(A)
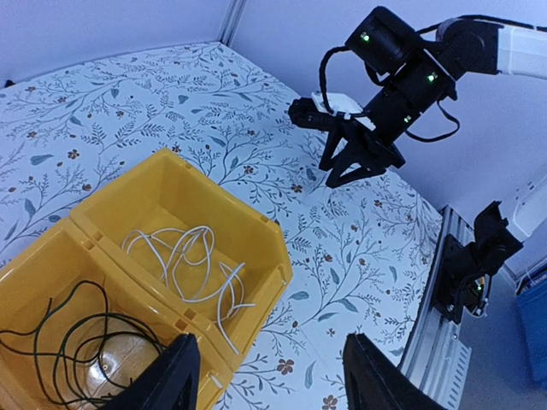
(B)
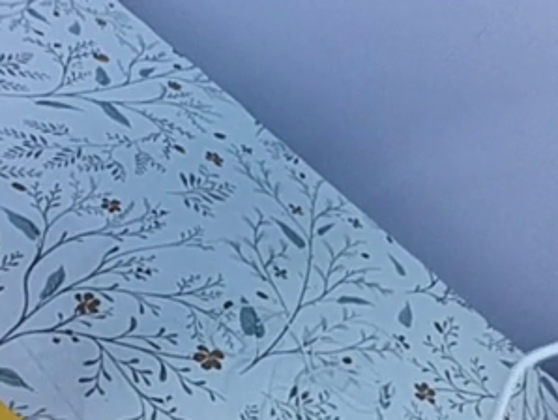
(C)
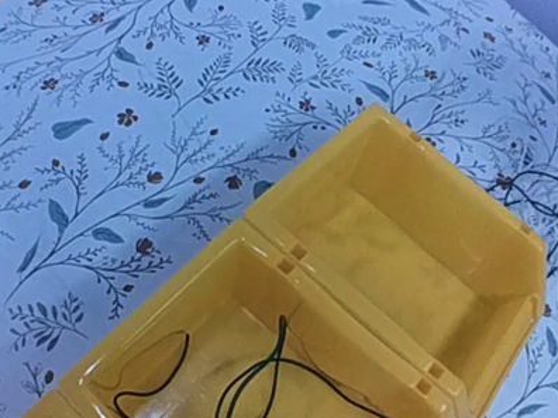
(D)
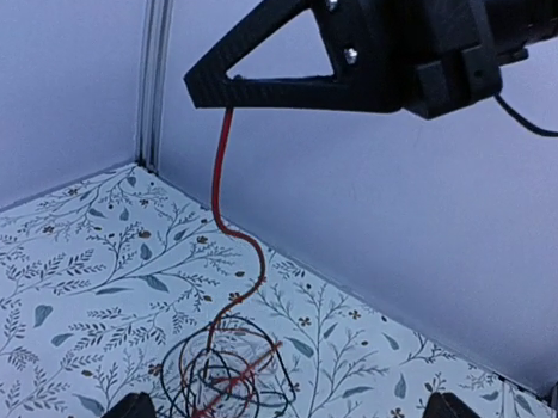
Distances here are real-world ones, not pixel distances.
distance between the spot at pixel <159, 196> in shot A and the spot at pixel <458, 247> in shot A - 21.3 inches
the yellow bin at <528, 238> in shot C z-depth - 10.3 inches
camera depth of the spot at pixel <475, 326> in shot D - 18.0 inches
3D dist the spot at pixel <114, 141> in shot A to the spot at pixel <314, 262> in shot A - 12.1 inches
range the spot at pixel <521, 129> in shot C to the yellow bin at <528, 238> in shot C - 7.9 inches
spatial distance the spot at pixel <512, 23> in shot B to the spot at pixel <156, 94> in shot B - 12.7 inches
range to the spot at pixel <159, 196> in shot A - 12.0 inches
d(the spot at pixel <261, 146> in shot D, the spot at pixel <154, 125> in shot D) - 8.7 inches
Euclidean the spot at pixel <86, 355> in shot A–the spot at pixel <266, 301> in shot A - 6.7 inches
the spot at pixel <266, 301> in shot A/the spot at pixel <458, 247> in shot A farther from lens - The spot at pixel <458, 247> in shot A
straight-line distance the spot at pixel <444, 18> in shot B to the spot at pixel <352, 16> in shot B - 3.6 inches
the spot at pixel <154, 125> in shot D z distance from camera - 25.9 inches
